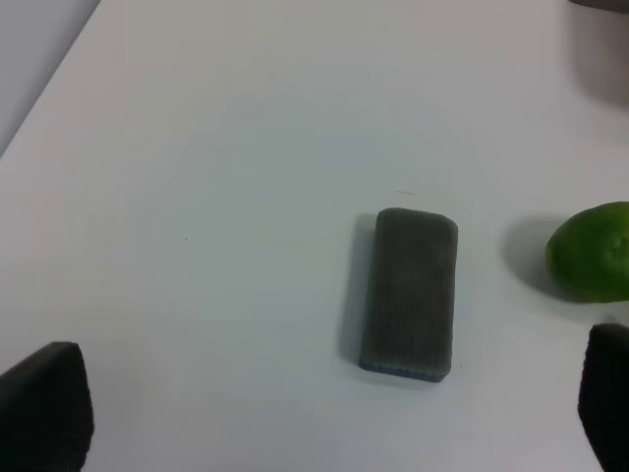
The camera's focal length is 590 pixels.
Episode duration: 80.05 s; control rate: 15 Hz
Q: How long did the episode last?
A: 80.05 s
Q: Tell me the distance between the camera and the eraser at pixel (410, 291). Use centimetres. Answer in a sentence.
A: It's 32cm away.
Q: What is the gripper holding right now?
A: Nothing, it is open and empty
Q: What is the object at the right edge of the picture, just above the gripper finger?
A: It is a shiny green rounded object that looks like a lime or a small green pepper.
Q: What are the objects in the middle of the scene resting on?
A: A plain white surface
